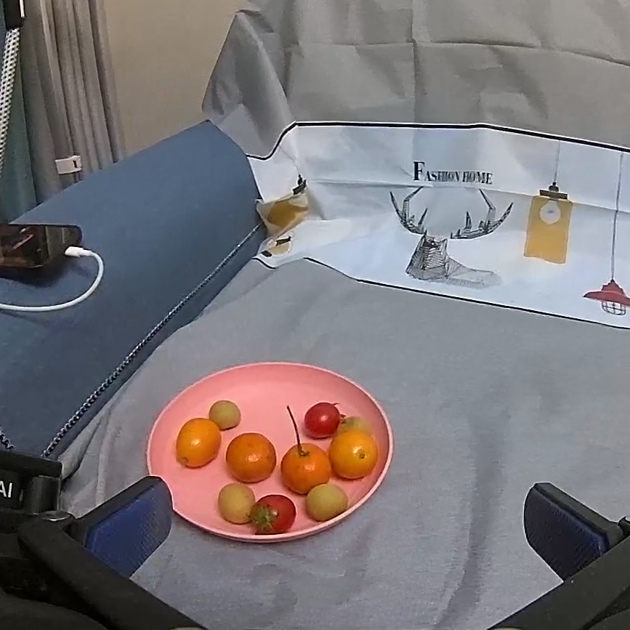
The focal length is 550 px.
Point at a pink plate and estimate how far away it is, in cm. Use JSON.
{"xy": [263, 389], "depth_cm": 50.6}
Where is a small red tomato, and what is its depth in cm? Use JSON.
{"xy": [275, 511], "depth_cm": 37.1}
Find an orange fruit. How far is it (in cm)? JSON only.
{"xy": [251, 458], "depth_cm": 40.9}
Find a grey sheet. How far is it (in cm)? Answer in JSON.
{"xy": [497, 399], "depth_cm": 50.9}
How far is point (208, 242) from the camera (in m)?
0.635
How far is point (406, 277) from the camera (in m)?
0.700
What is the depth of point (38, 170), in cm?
85.8
